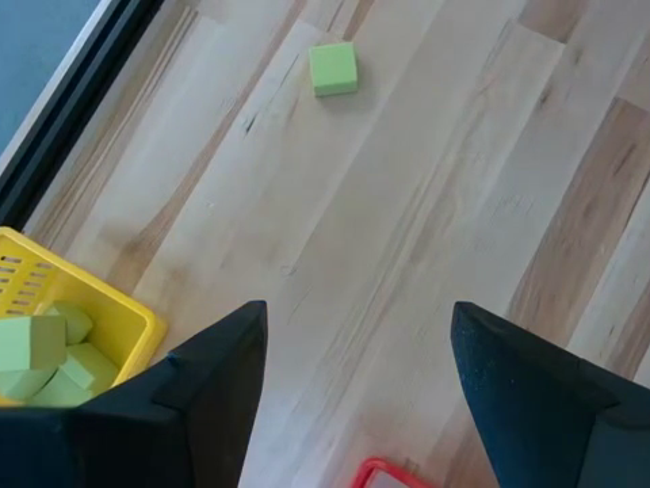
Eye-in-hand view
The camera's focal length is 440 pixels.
1. Under 500 millimetres from my fingertips to the light green block at (x=331, y=58)? Reply YES or NO.
YES.
2. left or right of the gripper, the yellow bin at (x=18, y=277)? Answer in a sentence.
The answer is left.
3. From where this photo was taken, how far away is the yellow bin at (x=18, y=277)? No need to be exact. Answer in a sentence.
That's 278 millimetres.
4. How far would my fingertips travel in a straight line to get to the light green cube at (x=77, y=323)? No need to be exact. Tell me briefly.
Something like 242 millimetres.
